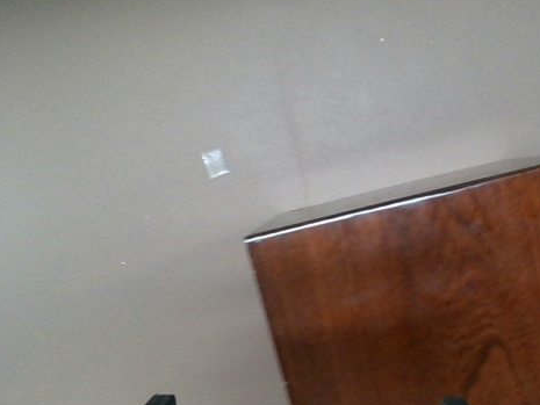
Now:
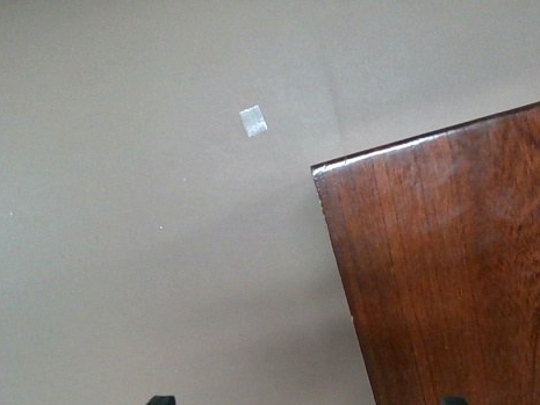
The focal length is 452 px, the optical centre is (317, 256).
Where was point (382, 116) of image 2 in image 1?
[342, 162]
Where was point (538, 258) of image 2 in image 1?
[465, 332]
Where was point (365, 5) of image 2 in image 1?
[327, 53]
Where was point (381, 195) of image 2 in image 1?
[313, 267]
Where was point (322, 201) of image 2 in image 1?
[256, 271]
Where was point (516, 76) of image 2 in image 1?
[474, 127]
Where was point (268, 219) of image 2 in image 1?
[229, 259]
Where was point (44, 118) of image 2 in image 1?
[10, 153]
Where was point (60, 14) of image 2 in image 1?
[27, 52]
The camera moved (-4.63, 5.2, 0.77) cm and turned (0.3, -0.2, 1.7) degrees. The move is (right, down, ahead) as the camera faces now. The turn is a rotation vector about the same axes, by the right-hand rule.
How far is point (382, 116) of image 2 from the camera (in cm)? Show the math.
Same point in image 1: (342, 162)
Lens distortion: small
With the camera's turn undone = (342, 162) rotated by (-0.3, 0.2, -1.7) degrees = (341, 164)
Shift in y = 164 - 116 = 48 px
Pixels from centre = 164 - 256 = -92 px
Depth = (focal length × move down - pixels from centre × move ahead) / shift = (452 × 5.2 - (-92) × 0.77) / 48 = (2350.4 - (-70.84)) / 48 = 2421.24 / 48 = 50.4 cm
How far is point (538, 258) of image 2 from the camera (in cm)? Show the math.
Same point in image 1: (465, 332)
Lens distortion: small
With the camera's turn undone = (465, 332) rotated by (-0.3, 0.2, -1.7) degrees = (469, 330)
Shift in y = 330 - 258 = 72 px
Pixels from centre = 330 - 256 = 74 px
Depth = (focal length × move down - pixels from centre × move ahead) / shift = (452 × 5.2 - 74 × 0.77) / 72 = (2350.4 - 56.98) / 72 = 2293.42 / 72 = 31.9 cm
